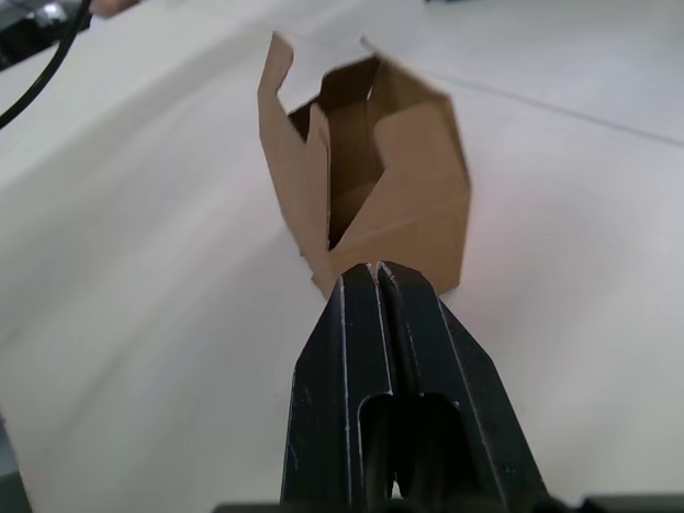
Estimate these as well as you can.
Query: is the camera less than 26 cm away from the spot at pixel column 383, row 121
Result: yes
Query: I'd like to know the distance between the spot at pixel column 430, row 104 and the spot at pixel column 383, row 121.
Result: Looks like 2.1 cm.
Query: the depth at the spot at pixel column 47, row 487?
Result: The spot at pixel column 47, row 487 sits about 20.0 cm away.
